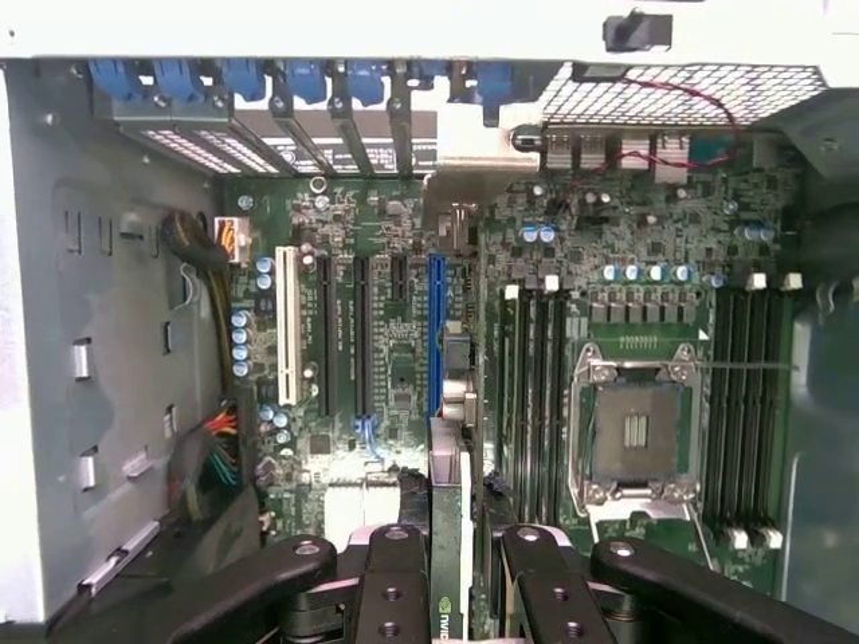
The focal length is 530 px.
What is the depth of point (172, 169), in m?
0.240
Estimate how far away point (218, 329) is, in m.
0.291
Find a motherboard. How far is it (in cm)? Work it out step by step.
Pixel: (595, 318)
Endpoints: (232, 341), (788, 373)
Size in the image = √((788 - 232)² + (373 - 341)²) = 557 px
Actual size ≈ 31.8 cm
Distance from the camera = focal length · actual size / size in the image = 530 · 31.8 / 557 = 30.3 cm
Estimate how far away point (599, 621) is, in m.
0.076
